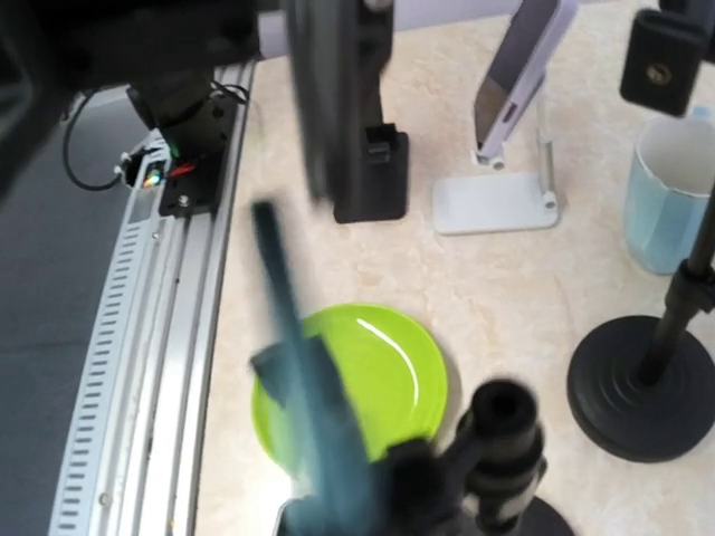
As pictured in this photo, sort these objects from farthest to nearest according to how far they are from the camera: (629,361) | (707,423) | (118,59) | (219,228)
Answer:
1. (219,228)
2. (629,361)
3. (707,423)
4. (118,59)

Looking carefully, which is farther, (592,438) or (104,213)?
(104,213)

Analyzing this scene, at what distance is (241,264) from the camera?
0.541 m

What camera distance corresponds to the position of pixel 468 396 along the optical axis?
0.414m

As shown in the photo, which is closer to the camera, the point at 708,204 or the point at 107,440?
the point at 708,204

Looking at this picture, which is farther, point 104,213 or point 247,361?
point 104,213

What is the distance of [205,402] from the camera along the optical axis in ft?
1.523

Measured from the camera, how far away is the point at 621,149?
0.520m

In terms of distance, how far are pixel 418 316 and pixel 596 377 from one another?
0.489 ft

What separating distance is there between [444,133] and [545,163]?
0.155 metres

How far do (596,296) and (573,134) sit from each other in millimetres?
192

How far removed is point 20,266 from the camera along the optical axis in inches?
24.16

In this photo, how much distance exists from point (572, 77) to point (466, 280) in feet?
0.968

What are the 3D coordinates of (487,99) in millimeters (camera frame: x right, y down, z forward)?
(105, -131, 427)

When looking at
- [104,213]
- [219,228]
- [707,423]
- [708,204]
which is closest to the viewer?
[708,204]

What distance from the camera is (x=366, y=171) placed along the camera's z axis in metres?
0.566

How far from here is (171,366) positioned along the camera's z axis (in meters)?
0.486

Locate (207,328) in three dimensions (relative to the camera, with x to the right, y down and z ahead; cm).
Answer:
(-13.0, 5.4, 50.2)

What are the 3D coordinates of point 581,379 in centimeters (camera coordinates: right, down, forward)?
(16.5, 8.0, 38.9)

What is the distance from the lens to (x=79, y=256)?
0.598 m

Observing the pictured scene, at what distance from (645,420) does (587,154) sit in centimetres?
27.5

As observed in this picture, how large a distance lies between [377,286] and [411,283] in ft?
0.099

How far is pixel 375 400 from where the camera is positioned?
0.423m
